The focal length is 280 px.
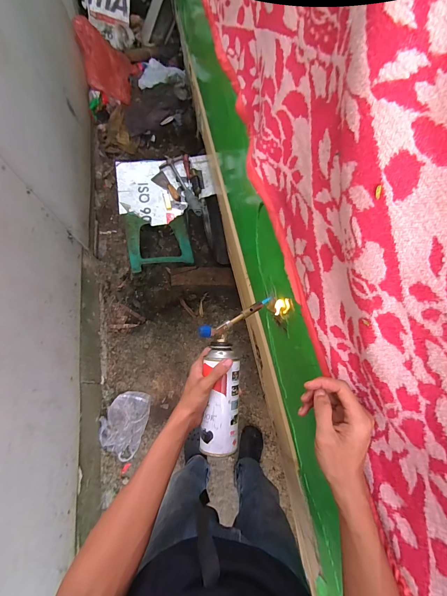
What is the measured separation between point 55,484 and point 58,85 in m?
1.46

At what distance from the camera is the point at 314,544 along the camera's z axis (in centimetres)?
63.8

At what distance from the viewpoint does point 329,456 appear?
0.32 metres

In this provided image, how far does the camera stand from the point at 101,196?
1.49 m

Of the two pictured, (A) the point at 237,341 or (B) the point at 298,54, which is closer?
(B) the point at 298,54

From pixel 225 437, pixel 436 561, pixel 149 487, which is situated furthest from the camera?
pixel 225 437

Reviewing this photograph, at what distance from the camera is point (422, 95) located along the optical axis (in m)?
0.21

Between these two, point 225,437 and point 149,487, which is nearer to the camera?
point 149,487

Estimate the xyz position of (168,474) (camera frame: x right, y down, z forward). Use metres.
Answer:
(-0.082, 0.263, 0.417)

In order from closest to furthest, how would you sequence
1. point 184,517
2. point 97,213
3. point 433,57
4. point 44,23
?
1. point 433,57
2. point 184,517
3. point 44,23
4. point 97,213

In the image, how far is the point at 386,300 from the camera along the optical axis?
0.918 ft

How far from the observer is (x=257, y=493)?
2.690 ft

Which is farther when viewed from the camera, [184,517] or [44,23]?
[44,23]

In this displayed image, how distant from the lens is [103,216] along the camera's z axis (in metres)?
1.48

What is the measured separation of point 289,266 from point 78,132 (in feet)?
4.31

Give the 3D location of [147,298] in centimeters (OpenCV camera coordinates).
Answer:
(-38.0, 0.3, 140.7)

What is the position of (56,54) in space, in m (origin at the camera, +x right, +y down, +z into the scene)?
(-0.683, -0.993, 1.141)

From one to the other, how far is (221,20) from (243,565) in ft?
2.99

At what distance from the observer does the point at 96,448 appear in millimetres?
1123

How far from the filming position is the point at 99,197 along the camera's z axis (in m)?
1.49

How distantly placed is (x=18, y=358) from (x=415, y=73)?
3.103 feet

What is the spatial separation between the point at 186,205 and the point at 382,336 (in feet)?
2.91

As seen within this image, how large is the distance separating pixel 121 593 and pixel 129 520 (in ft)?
0.23
